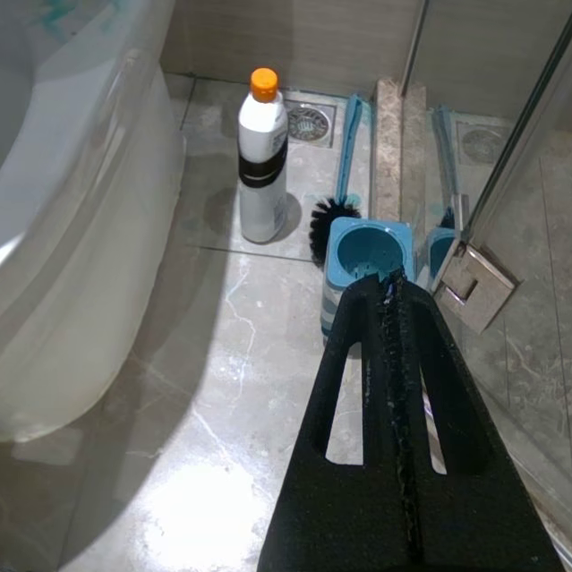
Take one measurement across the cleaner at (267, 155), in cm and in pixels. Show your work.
True size: about 6.0 cm
Edges: (239, 155), (285, 156)
Size in pixels = sqrt((285 - 239)^2 + (156 - 155)^2) = 46 px
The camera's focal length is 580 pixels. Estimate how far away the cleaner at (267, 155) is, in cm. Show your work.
Distance = focal length * true size / size in pixels = 580 * 6.0 / 46 = 75.7 cm
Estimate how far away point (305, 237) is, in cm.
88.4
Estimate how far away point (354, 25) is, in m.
0.899
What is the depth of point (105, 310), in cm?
67.0
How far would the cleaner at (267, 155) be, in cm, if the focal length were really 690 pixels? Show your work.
Distance = focal length * true size / size in pixels = 690 * 6.0 / 46 = 90.0 cm
